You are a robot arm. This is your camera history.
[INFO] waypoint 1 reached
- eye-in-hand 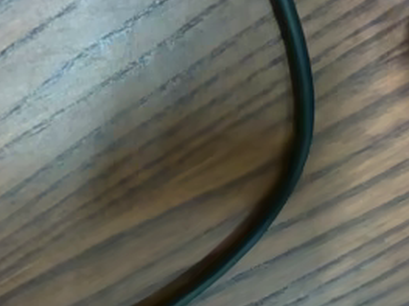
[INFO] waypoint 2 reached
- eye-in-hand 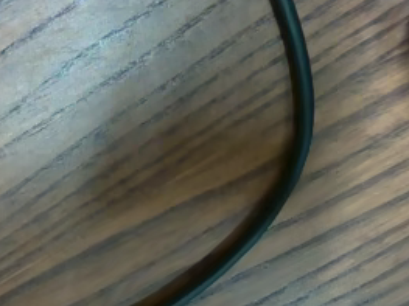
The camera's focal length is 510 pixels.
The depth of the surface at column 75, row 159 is 13.6 cm.
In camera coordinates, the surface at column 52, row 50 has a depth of 13.2 cm.
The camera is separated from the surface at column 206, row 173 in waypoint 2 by 13.9 cm.
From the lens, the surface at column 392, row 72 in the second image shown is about 14.1 cm away.
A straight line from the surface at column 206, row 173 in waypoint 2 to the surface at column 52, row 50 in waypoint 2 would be 5.2 cm long.
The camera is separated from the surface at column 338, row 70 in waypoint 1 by 13.9 cm.
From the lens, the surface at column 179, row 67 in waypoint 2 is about 13.6 cm away.
